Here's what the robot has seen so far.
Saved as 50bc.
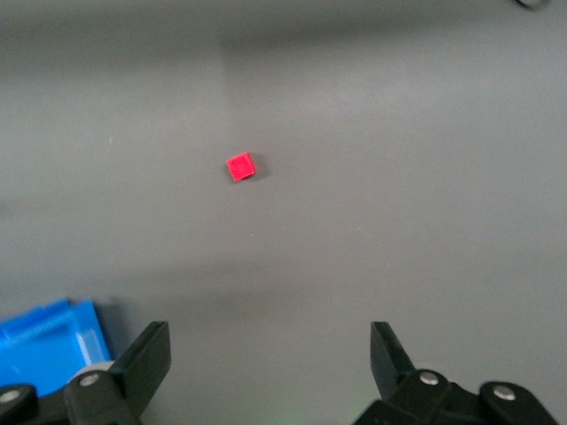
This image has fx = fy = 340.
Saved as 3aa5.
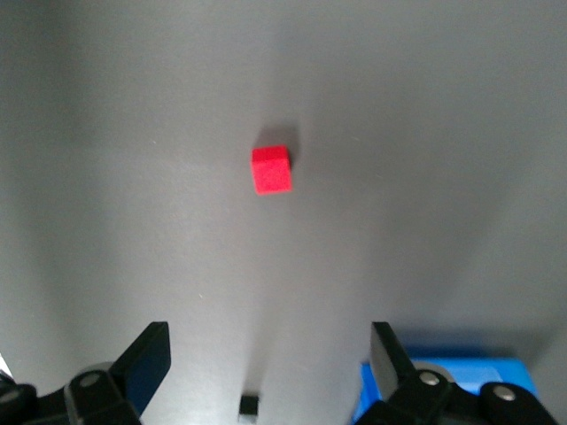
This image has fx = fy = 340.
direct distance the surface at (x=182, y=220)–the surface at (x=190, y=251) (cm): 4.6
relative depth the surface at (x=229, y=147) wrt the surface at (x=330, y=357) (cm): -20.9
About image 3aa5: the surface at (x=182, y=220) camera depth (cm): 39.7
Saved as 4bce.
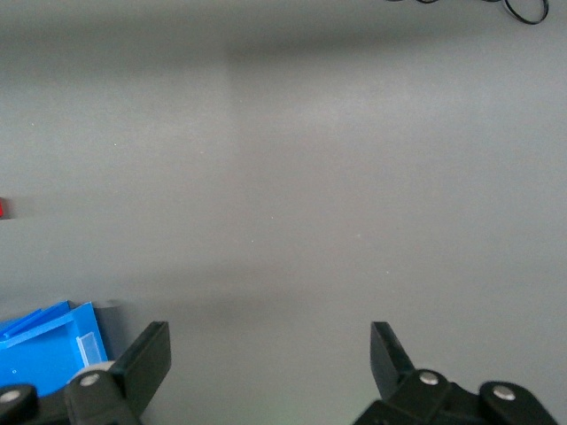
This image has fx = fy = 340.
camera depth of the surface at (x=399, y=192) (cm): 59.7
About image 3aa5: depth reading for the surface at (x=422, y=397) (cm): 9.6
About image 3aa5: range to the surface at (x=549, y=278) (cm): 47.7
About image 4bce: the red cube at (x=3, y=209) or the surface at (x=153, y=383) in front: surface at (x=153, y=383)
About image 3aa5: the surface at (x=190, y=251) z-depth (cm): 42.2
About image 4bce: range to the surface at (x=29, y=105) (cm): 58.8
